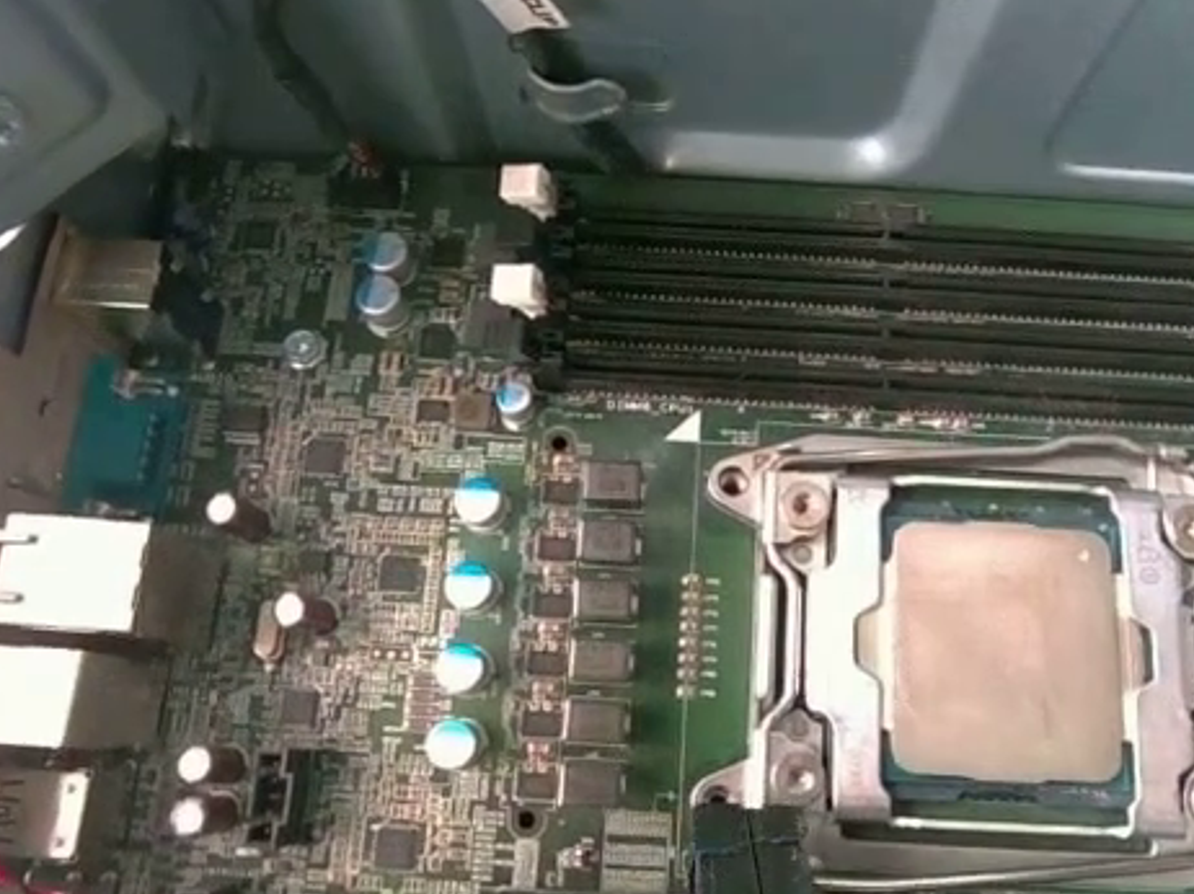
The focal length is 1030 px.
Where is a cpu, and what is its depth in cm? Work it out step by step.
Location: (1006, 649)
Endpoints: (995, 523), (995, 779)
Span in the image = 779 - 523 = 256 px
Real span: about 4.3 cm
Depth = focal length * real span / span in the image = 1030 * 4.3 / 256 = 17.3 cm
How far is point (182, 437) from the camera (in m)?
0.188
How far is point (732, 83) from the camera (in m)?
0.186
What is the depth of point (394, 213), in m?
0.201
